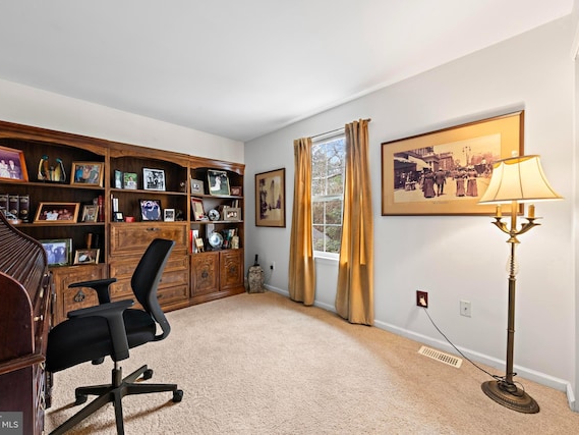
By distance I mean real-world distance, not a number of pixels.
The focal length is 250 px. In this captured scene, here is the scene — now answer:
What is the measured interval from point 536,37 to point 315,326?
2.77 meters

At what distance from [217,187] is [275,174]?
34.3 inches

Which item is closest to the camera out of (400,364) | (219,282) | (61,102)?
(400,364)

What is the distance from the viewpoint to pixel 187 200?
126 inches

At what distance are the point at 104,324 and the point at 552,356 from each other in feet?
9.03

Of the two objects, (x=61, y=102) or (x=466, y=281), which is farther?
(x=61, y=102)

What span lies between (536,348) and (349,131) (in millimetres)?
2233

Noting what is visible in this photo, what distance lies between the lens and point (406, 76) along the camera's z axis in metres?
2.29

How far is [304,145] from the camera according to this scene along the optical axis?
3122mm

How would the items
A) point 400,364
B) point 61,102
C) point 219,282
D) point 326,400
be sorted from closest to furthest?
point 326,400 < point 400,364 < point 61,102 < point 219,282

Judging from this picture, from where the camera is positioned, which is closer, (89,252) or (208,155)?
(89,252)

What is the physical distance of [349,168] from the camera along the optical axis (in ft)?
8.82

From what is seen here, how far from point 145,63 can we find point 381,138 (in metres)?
2.16

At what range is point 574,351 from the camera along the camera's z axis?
63.4 inches

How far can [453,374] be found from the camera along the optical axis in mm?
1830

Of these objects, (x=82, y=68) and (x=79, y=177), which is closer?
(x=82, y=68)

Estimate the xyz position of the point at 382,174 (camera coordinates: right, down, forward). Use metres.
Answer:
(0.88, -0.41, 2.49)

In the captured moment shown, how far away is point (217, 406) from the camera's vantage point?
147 centimetres

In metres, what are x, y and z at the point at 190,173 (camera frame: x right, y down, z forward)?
(-1.34, -0.59, 3.36)

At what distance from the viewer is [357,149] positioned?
8.58 ft

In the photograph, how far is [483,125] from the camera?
1921 millimetres

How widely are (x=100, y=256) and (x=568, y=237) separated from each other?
384 cm

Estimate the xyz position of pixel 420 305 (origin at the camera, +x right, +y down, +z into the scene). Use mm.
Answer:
(1137, 764, 2273)
